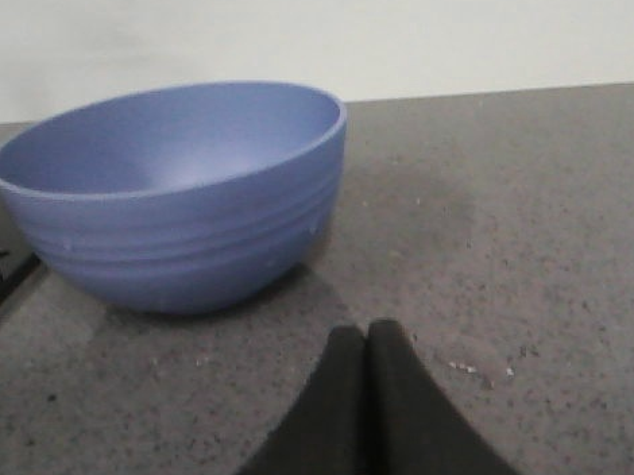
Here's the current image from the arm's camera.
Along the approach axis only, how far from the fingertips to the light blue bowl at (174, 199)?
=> 11.0 cm
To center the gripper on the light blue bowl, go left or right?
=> Left
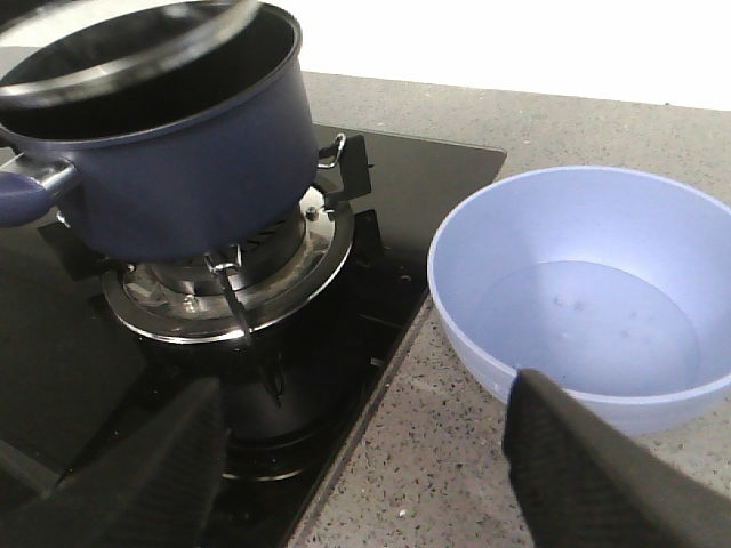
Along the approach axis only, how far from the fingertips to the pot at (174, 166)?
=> 16.6 cm
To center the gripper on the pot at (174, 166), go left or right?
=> Left
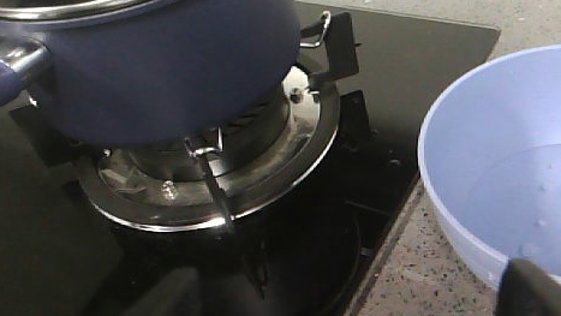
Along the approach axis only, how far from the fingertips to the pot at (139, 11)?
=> 15.8 cm
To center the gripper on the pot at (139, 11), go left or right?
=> Left
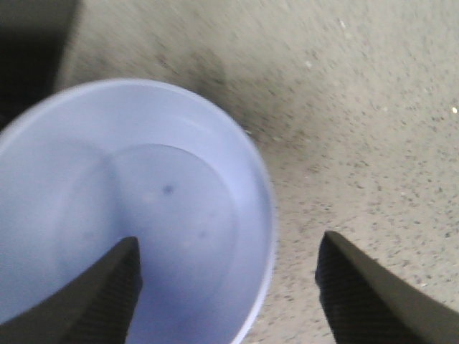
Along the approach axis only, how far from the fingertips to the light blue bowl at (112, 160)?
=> 11.2 cm
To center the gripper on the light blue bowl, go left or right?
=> Left
